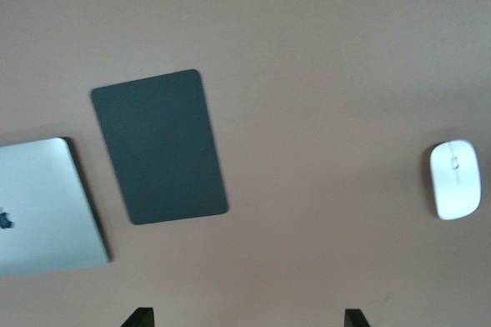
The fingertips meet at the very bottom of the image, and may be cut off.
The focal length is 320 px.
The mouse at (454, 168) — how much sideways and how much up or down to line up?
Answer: Right 25.5cm; up 8.5cm.
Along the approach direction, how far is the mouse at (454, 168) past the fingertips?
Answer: Around 26.9cm.
